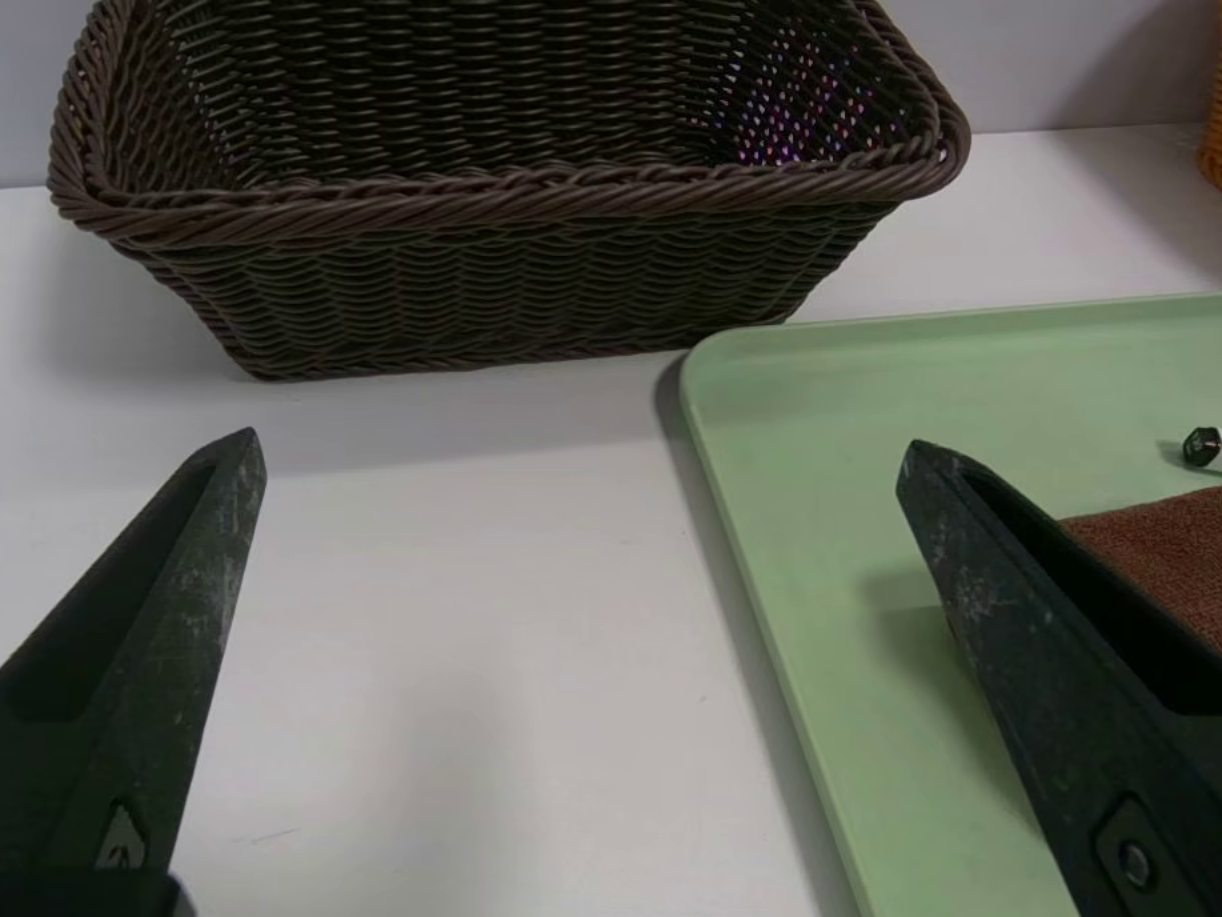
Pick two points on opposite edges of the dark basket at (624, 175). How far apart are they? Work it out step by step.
Actual size: about 27.2 cm
Opposite edges: (51, 189), (934, 189)
Apparent size = 934 - 51 = 883 px
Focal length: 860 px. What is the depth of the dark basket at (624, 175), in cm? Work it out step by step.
Distance from the camera = focal length * actual size / apparent size = 860 * 27.2 / 883 = 26.5 cm
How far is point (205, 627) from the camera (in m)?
0.099
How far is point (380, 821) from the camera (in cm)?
23.5
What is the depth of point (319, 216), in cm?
24.8
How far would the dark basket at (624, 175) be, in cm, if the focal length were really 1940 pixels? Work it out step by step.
Distance from the camera = focal length * actual size / apparent size = 1940 * 27.2 / 883 = 59.8 cm
